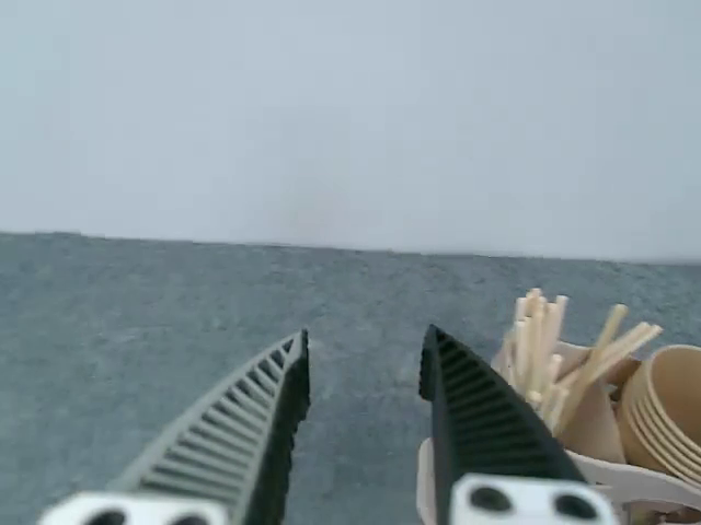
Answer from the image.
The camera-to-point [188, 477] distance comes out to 3.3 in.
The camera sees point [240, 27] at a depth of 13.9 in.
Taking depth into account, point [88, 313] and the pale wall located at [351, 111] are 10.2 in apart.
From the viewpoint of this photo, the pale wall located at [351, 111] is 16.1 in away.
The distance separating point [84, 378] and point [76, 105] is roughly 8.3 in.
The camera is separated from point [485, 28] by 14.2 in.
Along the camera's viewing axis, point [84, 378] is 13.8 in out.
